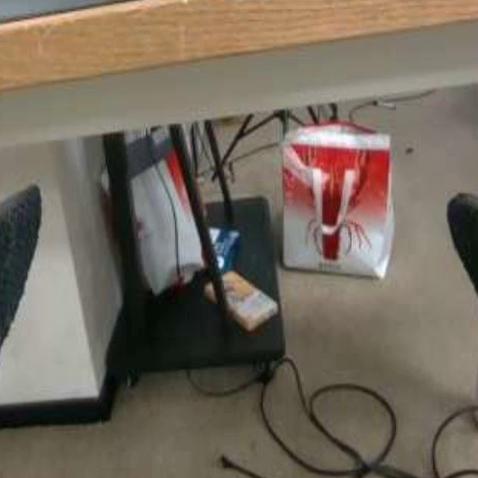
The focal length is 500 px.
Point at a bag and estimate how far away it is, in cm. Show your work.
Position in the image: (338, 215)
Endpoints: (284, 200), (391, 200)
Size in pixels = 391 - 284 = 107 px
True size ≈ 28.9 cm
Depth = focal length * true size / size in pixels = 500 * 28.9 / 107 = 135.0 cm
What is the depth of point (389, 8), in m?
0.238
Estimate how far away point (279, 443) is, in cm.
102.9
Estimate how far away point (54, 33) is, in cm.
24.9
